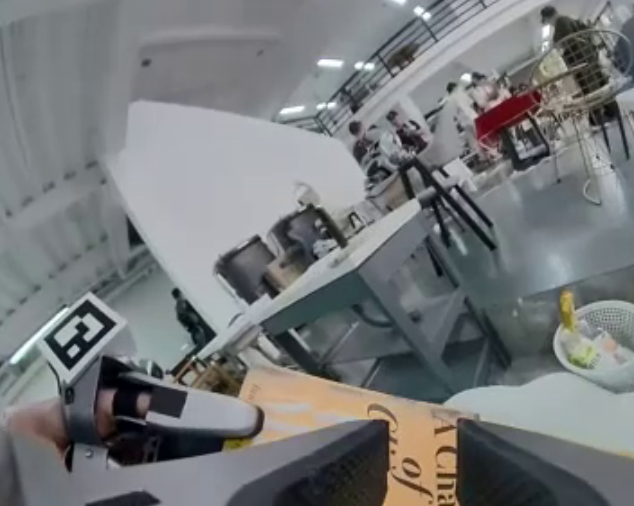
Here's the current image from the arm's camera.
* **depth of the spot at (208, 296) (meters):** 2.64
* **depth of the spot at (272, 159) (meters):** 4.12
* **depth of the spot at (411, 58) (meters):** 5.15
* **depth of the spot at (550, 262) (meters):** 0.79
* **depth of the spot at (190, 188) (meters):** 3.07
